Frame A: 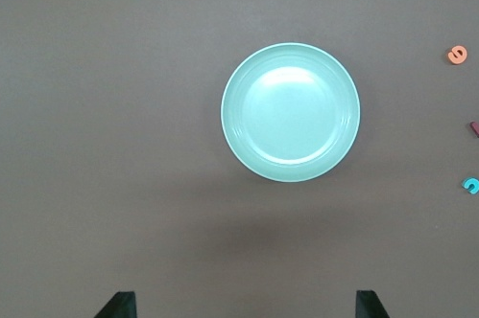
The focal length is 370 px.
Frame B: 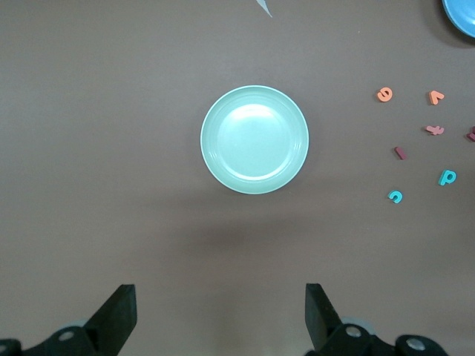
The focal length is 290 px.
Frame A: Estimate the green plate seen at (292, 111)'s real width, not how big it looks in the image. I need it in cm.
Looks like 19.9 centimeters.
